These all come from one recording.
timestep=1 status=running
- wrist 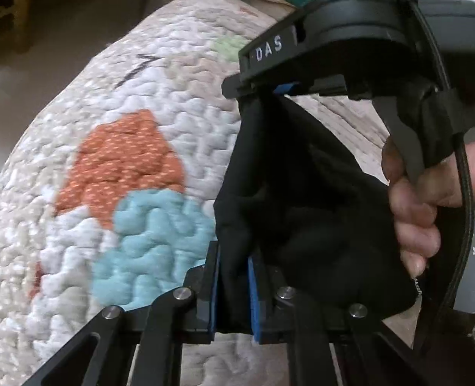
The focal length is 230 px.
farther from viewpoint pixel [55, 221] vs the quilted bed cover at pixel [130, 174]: the quilted bed cover at pixel [130, 174]
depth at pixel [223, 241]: 11 cm
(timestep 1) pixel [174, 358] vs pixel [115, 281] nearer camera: pixel [174, 358]
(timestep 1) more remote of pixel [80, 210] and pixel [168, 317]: pixel [80, 210]
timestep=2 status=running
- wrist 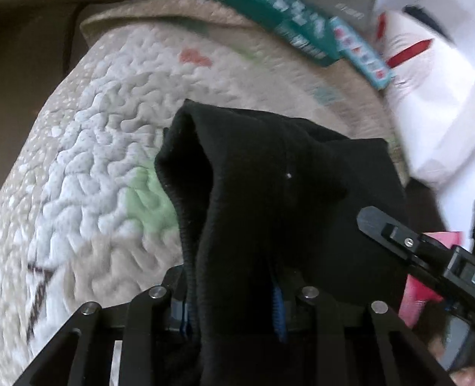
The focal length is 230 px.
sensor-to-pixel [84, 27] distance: 22 cm
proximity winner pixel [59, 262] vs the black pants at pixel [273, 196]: the black pants at pixel [273, 196]
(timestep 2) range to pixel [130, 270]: 14 cm
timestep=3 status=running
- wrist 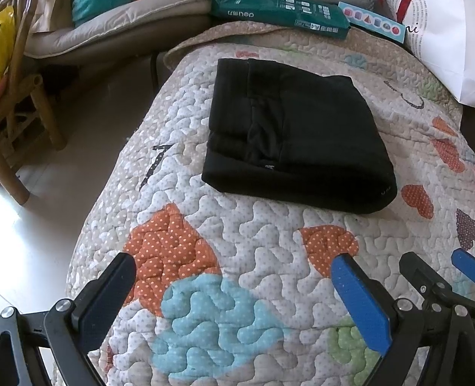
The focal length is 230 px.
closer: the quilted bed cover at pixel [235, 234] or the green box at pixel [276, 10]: the quilted bed cover
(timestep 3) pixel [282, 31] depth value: 45 cm
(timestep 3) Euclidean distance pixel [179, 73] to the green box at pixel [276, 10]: 28 cm
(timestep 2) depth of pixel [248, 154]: 9 cm
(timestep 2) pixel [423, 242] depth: 10 cm
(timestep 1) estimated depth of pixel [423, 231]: 9 cm
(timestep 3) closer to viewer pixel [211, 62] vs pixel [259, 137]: pixel [259, 137]
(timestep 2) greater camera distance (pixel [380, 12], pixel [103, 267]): pixel [380, 12]
